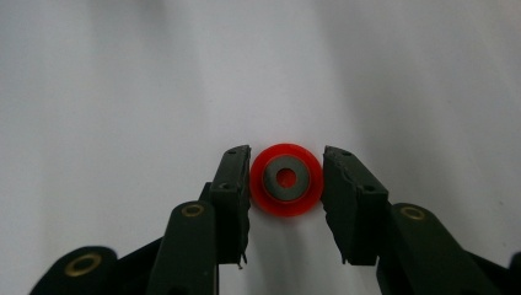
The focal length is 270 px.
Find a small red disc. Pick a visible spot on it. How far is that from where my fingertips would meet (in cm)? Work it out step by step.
Where the fingertips would meet: at (281, 163), depth ~ 11.2 cm
Small red disc: at (288, 205), depth ~ 8.6 cm
Ahead = object depth - fingertip depth = 8.6 - 11.2 = -2.6 cm
Right of the fingertips ~ 0.0 cm
Down from the fingertips ~ 1.2 cm
Distance = sqrt(ahead**2 + right**2 + down**2) = sqrt((-2.6)**2 + 0.0**2 + 1.2**2) = 2.9 cm
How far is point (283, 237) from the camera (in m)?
0.11
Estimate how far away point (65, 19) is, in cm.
13.6
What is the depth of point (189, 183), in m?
0.11
